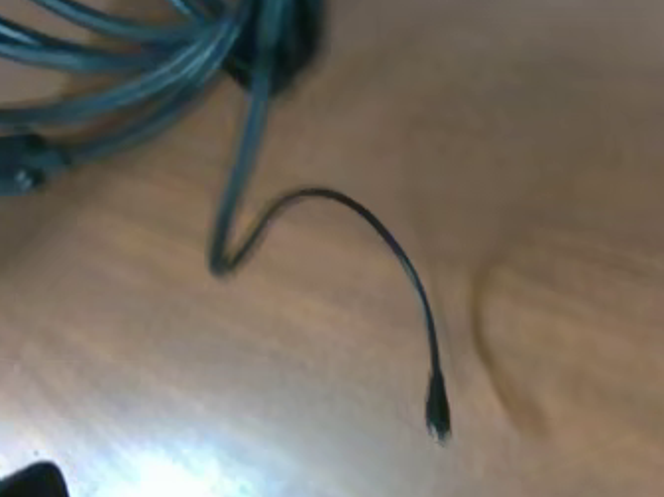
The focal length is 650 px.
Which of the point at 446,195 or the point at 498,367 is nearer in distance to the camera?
the point at 498,367

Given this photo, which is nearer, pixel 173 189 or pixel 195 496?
pixel 195 496

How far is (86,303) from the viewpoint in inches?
26.85

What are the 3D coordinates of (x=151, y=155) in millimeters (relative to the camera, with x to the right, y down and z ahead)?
(-196, -102, 730)

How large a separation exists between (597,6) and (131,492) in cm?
51.8

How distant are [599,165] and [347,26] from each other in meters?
0.309

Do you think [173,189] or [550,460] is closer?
[550,460]

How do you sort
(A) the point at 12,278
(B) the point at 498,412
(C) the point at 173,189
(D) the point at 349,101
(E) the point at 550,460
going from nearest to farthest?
(E) the point at 550,460 → (B) the point at 498,412 → (D) the point at 349,101 → (C) the point at 173,189 → (A) the point at 12,278

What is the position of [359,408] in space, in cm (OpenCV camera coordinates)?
(1.9, 10.8, 43.1)

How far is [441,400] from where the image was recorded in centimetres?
39.5

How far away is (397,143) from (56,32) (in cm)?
62.9

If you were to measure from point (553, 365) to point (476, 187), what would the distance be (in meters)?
0.143

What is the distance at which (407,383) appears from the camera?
1.368 ft

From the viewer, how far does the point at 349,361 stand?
17.78 inches

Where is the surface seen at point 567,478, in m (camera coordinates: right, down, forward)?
(0.127, 0.124, 0.333)

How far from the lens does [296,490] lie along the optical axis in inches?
17.14

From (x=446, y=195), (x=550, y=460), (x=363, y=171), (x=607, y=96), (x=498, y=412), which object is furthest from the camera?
(x=363, y=171)

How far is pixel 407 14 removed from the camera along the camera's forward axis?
1.870 feet

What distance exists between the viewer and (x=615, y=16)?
437mm

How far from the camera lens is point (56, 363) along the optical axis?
0.669m

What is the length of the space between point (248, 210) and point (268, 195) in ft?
0.079

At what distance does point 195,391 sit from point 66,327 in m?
0.225

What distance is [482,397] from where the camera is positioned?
0.382 meters
